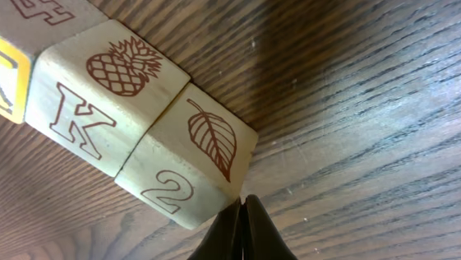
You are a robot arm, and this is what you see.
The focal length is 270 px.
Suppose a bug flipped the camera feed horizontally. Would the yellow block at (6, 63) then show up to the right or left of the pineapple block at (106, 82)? right
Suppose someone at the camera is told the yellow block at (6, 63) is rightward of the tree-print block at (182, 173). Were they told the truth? no
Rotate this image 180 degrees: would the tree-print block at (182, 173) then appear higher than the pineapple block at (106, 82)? yes
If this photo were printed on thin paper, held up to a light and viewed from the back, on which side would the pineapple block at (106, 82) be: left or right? right
